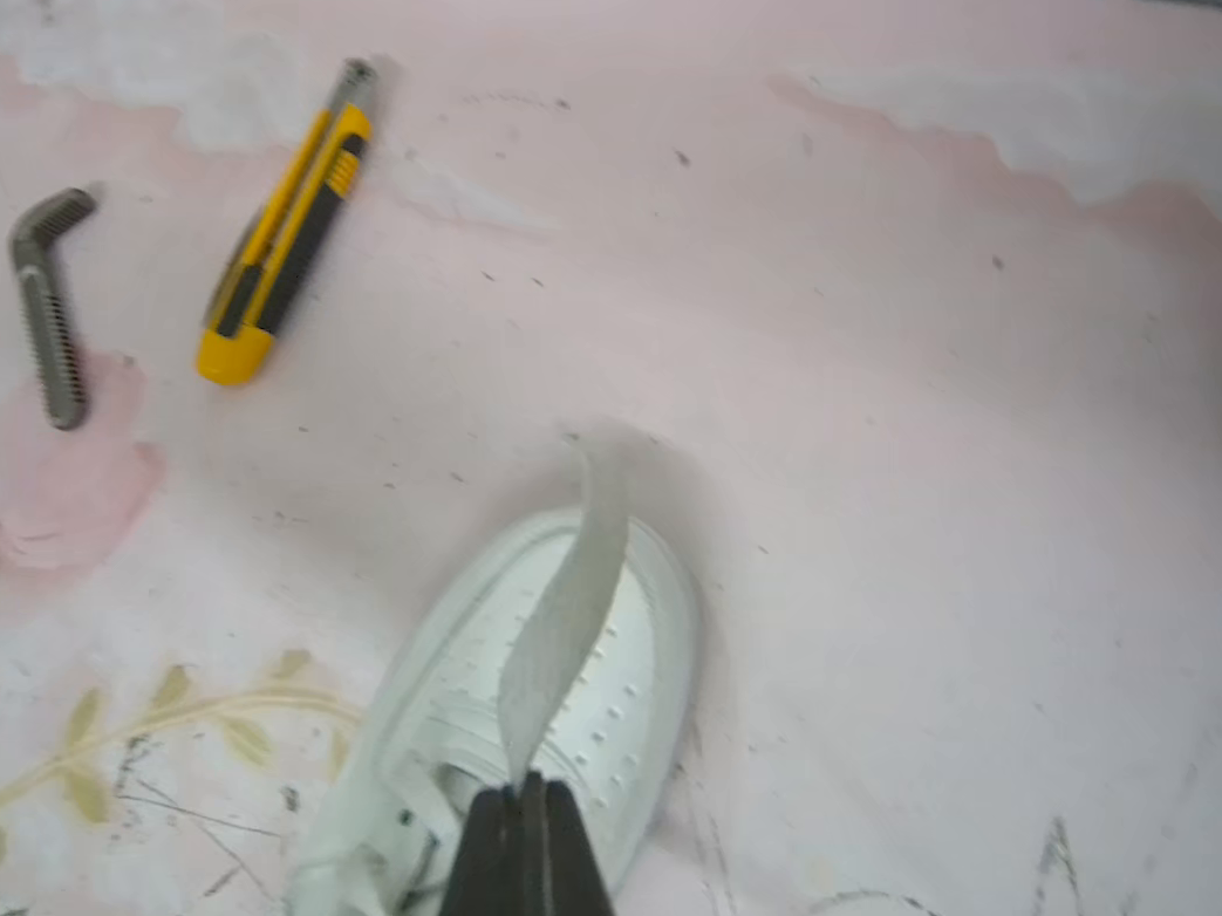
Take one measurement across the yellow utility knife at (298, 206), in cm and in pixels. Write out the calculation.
Real size ≈ 15.7 cm
Edge pixels: (212, 380), (369, 66)
Size in the image = √((369 - 212)² + (380 - 66)²) = 351 px
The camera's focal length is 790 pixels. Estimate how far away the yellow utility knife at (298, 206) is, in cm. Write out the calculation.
Distance from the camera = focal length × real size / size in the image = 790 × 15.7 / 351 = 35.3 cm
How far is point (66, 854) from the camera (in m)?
0.322
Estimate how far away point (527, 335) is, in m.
0.325
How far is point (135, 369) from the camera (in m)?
0.384
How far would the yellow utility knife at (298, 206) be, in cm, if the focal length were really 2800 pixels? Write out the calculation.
Distance from the camera = focal length × real size / size in the image = 2800 × 15.7 / 351 = 125.2 cm
